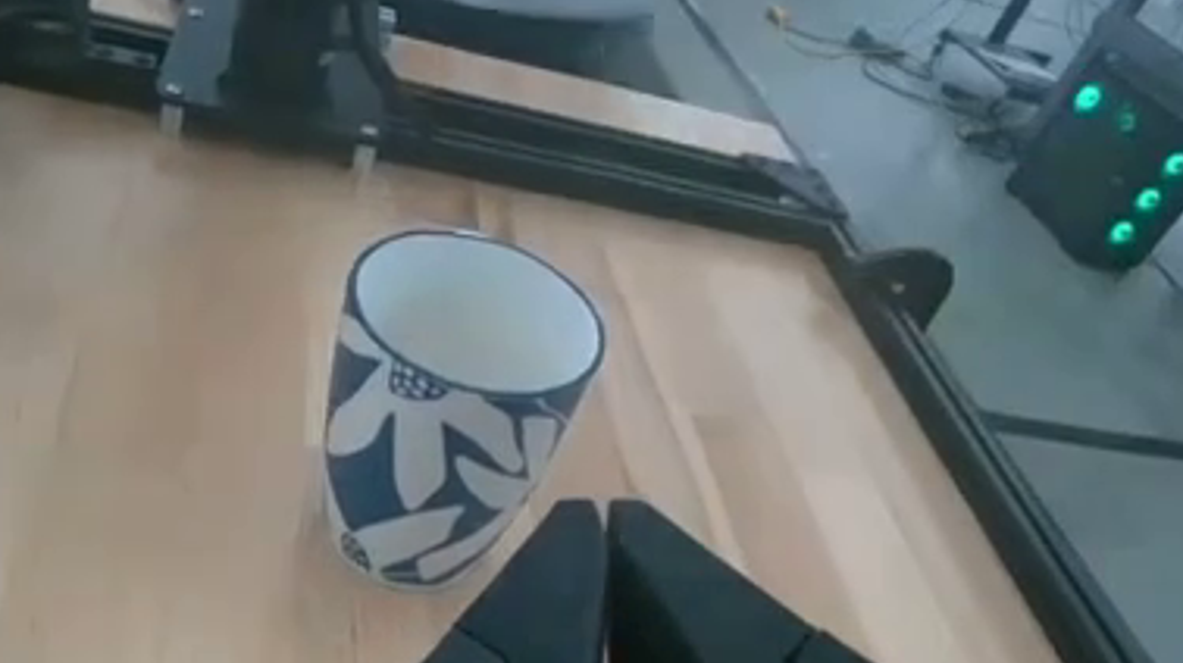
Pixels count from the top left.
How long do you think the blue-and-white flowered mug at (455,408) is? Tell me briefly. In real life, the blue-and-white flowered mug at (455,408) is about 12.6 cm long.
